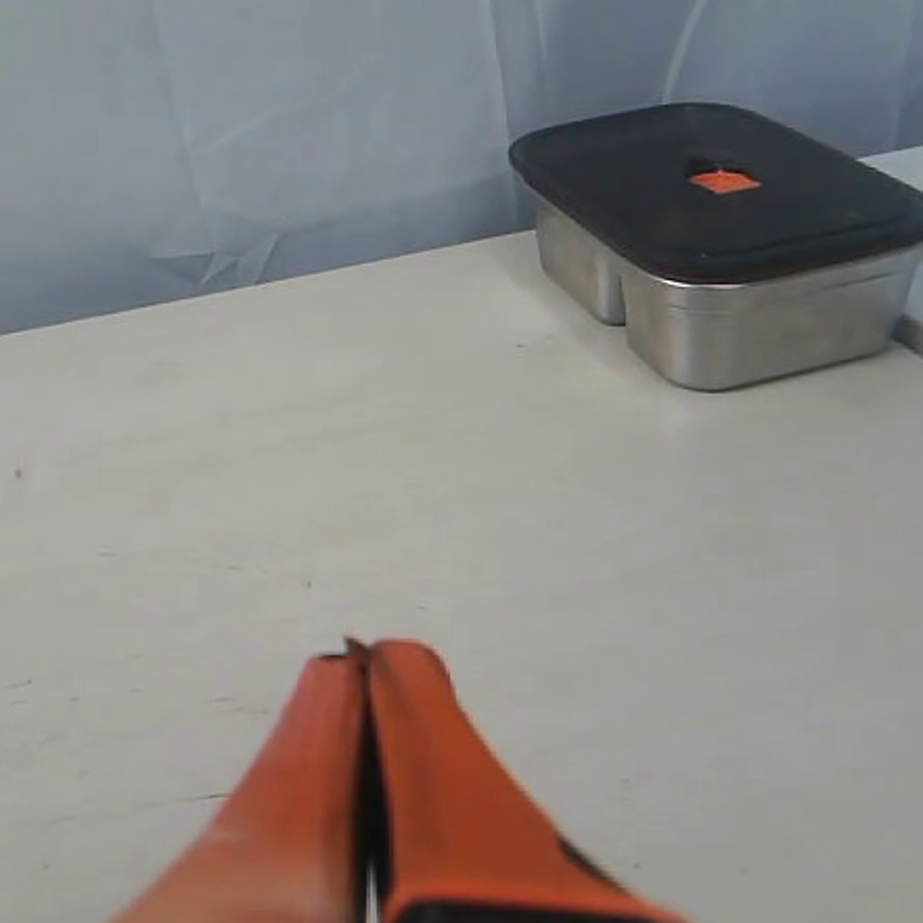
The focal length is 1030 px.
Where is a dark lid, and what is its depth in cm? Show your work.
Location: (704, 191)
Opposite edges: (538, 192), (921, 192)
Span in the image = 921 − 538 = 383 px
Physical span ≈ 18.3 cm
Distance = focal length × physical span / span in the image = 1030 × 18.3 / 383 = 49.2 cm
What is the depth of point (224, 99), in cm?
65.4
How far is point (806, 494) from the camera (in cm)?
42.1
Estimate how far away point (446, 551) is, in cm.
41.8
